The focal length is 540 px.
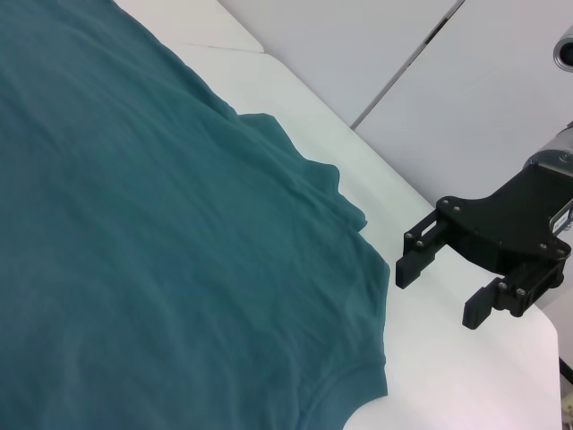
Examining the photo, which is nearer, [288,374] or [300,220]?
[288,374]

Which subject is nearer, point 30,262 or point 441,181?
point 30,262

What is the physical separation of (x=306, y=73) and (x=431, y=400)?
559 mm

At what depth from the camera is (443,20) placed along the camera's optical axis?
2.402 ft

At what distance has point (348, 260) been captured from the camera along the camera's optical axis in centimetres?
50.1

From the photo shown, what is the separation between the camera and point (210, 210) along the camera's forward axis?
42.2cm

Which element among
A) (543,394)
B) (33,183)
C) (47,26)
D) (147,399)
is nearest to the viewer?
(147,399)

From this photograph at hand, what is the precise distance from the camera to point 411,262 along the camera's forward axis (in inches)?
13.99

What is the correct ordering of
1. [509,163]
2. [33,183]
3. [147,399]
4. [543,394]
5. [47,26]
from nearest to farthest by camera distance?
[147,399] → [33,183] → [47,26] → [543,394] → [509,163]

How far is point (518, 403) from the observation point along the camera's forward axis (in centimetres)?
51.1

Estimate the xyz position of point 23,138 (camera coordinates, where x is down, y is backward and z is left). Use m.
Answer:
(-0.051, -0.346, 0.161)

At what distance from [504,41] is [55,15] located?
53.2 cm

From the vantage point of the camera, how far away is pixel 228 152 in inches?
19.88

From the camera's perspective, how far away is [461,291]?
627mm

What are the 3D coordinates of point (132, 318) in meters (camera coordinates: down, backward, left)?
(0.054, -0.297, 0.080)

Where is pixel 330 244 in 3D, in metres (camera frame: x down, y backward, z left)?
(0.023, -0.503, -0.046)

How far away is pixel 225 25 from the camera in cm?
80.1

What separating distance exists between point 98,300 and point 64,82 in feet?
0.68

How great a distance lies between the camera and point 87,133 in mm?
392

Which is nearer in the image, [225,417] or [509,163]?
[225,417]

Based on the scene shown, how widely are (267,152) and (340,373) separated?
0.25 meters

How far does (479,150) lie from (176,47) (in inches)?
16.75
